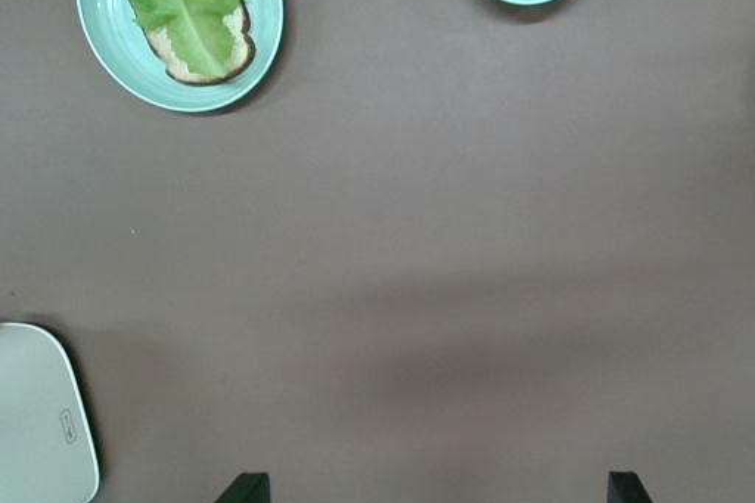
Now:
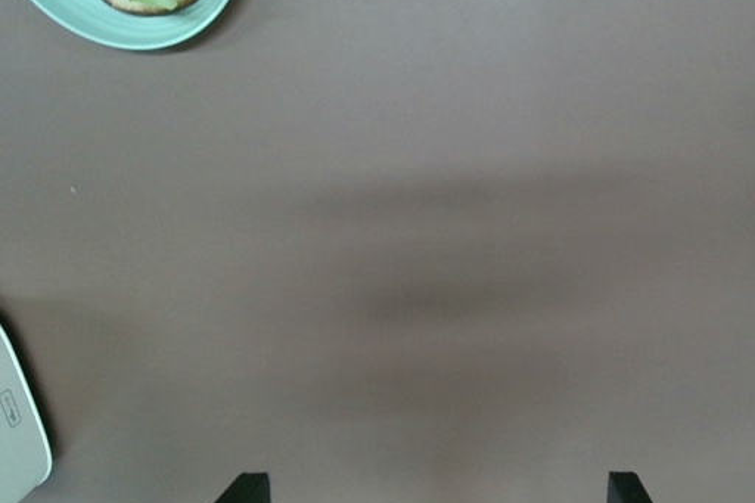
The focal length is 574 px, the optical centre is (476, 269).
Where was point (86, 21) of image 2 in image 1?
[153, 91]
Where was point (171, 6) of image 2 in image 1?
[222, 75]
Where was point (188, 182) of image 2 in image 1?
[229, 221]
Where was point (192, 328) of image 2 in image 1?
[228, 352]
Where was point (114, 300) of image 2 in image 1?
[161, 328]
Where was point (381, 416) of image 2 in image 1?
[396, 434]
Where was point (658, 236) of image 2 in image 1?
[641, 257]
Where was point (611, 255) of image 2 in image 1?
[599, 276]
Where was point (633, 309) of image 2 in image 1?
[623, 325]
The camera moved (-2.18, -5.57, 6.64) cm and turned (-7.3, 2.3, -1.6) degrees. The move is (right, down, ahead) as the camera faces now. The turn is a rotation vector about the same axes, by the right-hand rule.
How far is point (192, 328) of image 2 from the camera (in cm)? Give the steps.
Same point in image 1: (228, 352)
Lens distortion: small
Corrected for the turn = (228, 352) rotated by (7.3, -2.3, 1.6) degrees = (201, 272)
Disparity in y = 272 - 328 = -56 px
Pixels from centre = 272 - 269 = 3 px
Depth = (focal length × move down - pixels from centre × move ahead) / disparity = (574 × (-5.57) - 3 × 6.64) / (-56) = (-3197.18 - 19.92) / (-56) = -3217.1 / (-56) = 57.4 cm
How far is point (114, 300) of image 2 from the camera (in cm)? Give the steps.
Same point in image 1: (161, 328)
Lens distortion: small
Corrected for the turn = (161, 328) rotated by (7.3, -2.3, 1.6) degrees = (131, 246)
Disparity in y = 246 - 300 = -54 px
Pixels from centre = 246 - 269 = -23 px
Depth = (focal length × move down - pixels from centre × move ahead) / disparity = (574 × (-5.57) - (-23) × 6.64) / (-54) = (-3197.18 - (-152.72)) / (-54) = -3044.46 / (-54) = 56.4 cm
